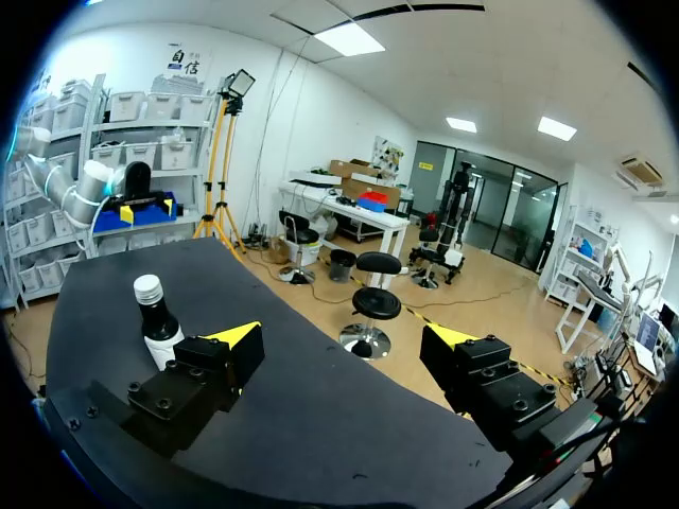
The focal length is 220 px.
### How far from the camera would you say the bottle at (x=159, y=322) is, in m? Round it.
about 0.21 metres

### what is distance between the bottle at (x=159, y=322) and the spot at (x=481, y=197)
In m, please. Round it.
about 4.69 metres

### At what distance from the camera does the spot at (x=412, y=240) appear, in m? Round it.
about 3.63 metres

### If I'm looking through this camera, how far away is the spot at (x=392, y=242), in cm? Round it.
about 328 centimetres

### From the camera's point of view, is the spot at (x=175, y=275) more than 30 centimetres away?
yep

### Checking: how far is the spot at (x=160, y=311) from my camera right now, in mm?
about 206 millimetres

